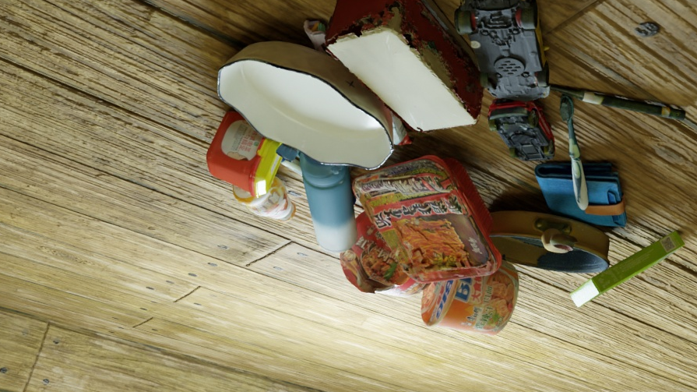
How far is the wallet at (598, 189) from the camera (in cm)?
92.4
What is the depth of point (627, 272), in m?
1.01
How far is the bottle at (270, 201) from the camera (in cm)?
105.2
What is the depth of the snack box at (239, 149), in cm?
89.9
